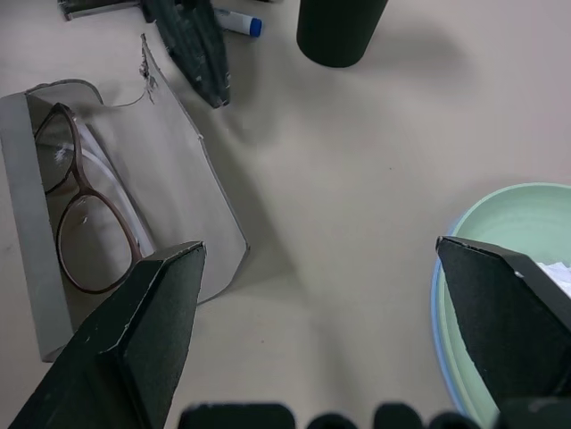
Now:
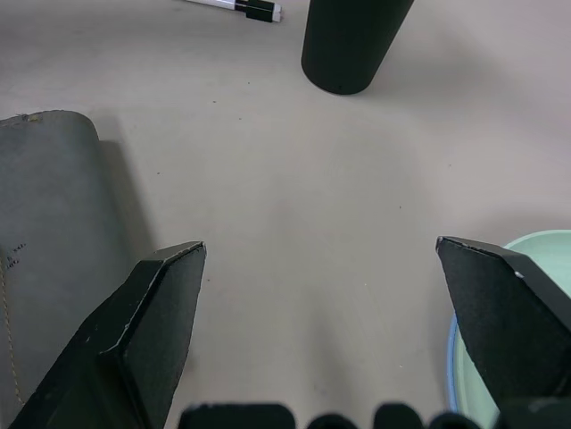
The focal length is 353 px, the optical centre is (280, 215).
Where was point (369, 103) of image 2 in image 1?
[361, 75]
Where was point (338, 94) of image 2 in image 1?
[332, 67]
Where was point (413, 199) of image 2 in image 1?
[403, 165]
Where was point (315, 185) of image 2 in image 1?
[311, 152]
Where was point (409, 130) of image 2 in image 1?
[400, 102]
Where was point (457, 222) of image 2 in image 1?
[444, 186]
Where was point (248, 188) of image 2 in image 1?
[248, 155]
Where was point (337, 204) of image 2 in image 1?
[332, 169]
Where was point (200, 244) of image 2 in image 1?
on the gripper
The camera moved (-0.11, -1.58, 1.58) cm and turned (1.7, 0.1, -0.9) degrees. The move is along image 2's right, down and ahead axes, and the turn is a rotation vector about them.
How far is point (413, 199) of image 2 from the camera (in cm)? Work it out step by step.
Same point in image 1: (403, 165)
Lens distortion: small
Corrected for the turn = (403, 165) rotated by (-1.7, -0.1, 0.9) degrees = (403, 178)
Parallax in y = 178 - 199 = -21 px
Pixels from centre = 178 - 215 = -37 px
Depth = (focal length × move down - pixels from centre × move ahead) / parallax = (353 × (-1.58) - (-37) × 1.58) / (-21) = (-557.74 - (-58.46)) / (-21) = -499.28 / (-21) = 23.8 cm
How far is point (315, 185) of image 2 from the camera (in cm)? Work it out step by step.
Same point in image 1: (311, 152)
Lens distortion: small
Corrected for the turn = (311, 152) rotated by (-1.7, -0.1, 0.9) degrees = (311, 163)
Parallax in y = 163 - 185 = -22 px
Pixels from centre = 163 - 215 = -52 px
Depth = (focal length × move down - pixels from centre × move ahead) / parallax = (353 × (-1.58) - (-52) × 1.58) / (-22) = (-557.74 - (-82.16)) / (-22) = -475.58 / (-22) = 21.6 cm
